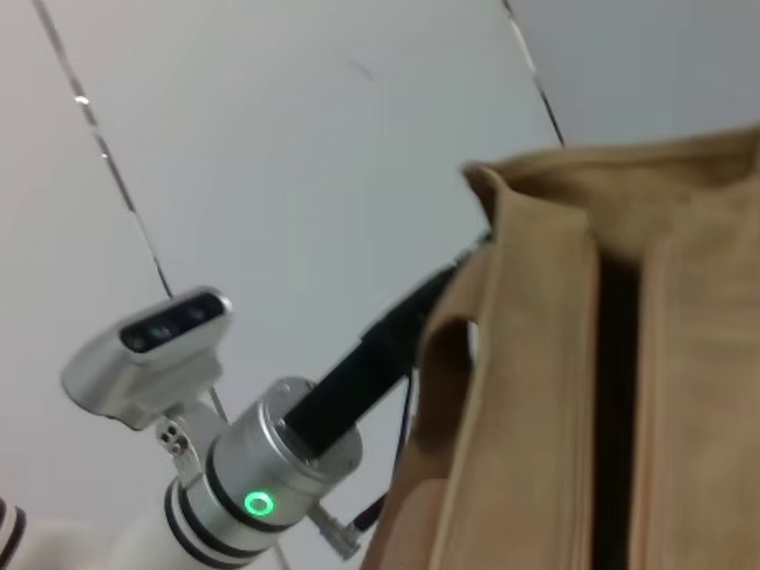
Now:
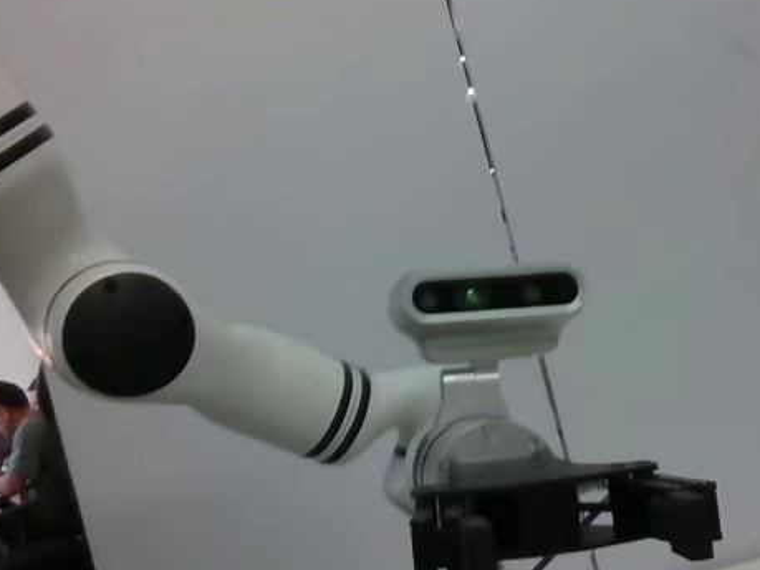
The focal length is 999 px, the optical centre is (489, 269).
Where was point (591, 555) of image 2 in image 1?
[283, 566]
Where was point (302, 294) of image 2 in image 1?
out of view
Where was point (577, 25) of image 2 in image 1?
[197, 54]
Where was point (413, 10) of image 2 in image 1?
[18, 51]
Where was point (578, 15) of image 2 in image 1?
[198, 45]
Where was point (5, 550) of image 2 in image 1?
out of view
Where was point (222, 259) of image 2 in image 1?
out of view
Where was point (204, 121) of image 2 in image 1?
out of view
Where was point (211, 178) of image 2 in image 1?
out of view
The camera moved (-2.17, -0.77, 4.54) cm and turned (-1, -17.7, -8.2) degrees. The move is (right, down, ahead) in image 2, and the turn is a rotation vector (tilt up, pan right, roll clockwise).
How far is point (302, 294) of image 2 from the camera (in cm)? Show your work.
Match in image 1: out of view, so can't triangulate
Estimated depth ≈ 81.6 cm
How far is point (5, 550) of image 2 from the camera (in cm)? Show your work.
Match in image 1: out of view, so can't triangulate
Estimated depth ≈ 424.3 cm
